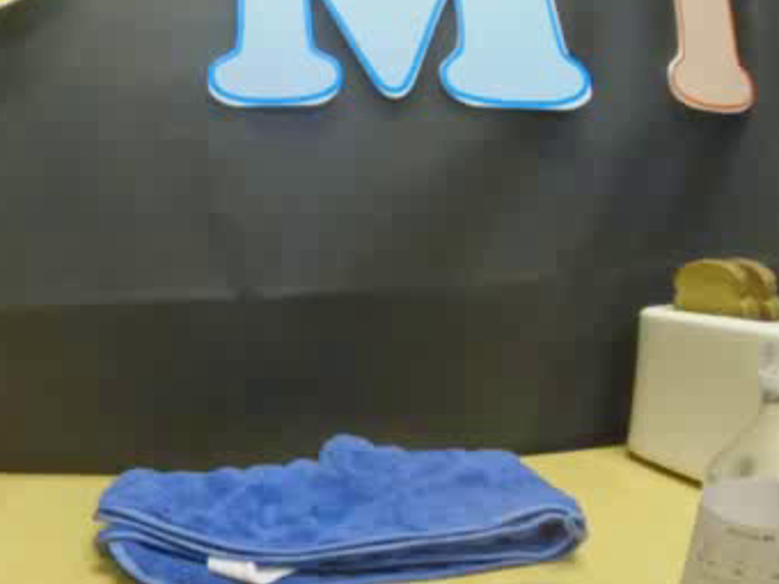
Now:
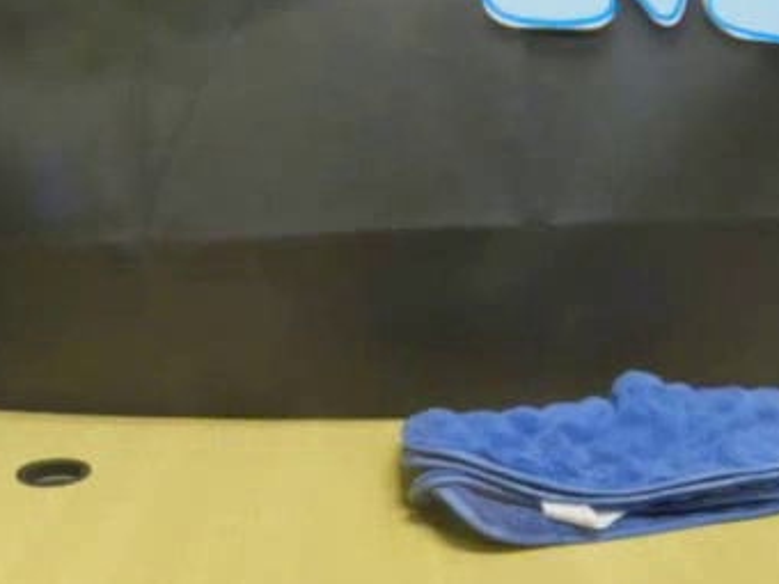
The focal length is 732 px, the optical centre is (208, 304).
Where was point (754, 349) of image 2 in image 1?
[497, 406]
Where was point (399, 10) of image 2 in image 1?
[135, 88]
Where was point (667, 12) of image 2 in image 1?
[397, 84]
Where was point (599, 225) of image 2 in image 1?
[315, 293]
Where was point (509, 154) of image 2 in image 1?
[225, 227]
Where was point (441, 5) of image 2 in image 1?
[173, 84]
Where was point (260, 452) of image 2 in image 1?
out of view
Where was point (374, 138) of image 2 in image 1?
[95, 214]
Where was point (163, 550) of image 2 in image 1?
out of view
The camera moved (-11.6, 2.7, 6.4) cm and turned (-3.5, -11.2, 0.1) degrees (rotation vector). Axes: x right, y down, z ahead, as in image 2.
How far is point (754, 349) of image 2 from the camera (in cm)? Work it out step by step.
In image 1: (497, 406)
Lens distortion: too large to triangulate
Estimated depth ~ 56.9 cm
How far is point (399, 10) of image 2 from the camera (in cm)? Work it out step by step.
In image 1: (135, 88)
Lens distortion: too large to triangulate
Estimated depth ~ 58.5 cm
